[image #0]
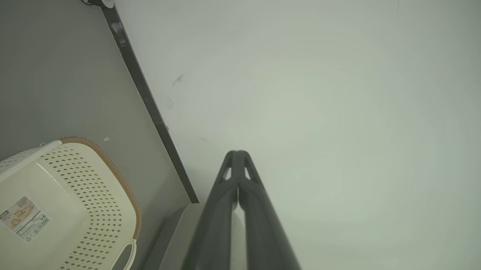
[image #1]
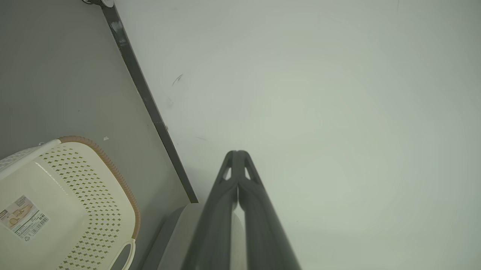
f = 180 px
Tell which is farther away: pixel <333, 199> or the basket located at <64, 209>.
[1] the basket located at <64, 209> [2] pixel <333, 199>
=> [2]
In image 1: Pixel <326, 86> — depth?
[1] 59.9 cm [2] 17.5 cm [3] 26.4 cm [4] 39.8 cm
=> [1]
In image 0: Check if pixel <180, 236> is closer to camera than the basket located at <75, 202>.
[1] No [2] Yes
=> [1]
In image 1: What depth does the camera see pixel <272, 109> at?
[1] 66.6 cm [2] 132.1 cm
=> [1]
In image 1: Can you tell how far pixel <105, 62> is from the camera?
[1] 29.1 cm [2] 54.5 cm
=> [2]
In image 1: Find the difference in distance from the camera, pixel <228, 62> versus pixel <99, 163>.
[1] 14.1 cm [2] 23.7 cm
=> [2]
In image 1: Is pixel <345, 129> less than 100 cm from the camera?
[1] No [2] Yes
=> [2]
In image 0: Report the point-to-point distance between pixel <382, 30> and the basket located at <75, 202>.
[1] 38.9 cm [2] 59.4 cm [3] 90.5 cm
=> [3]
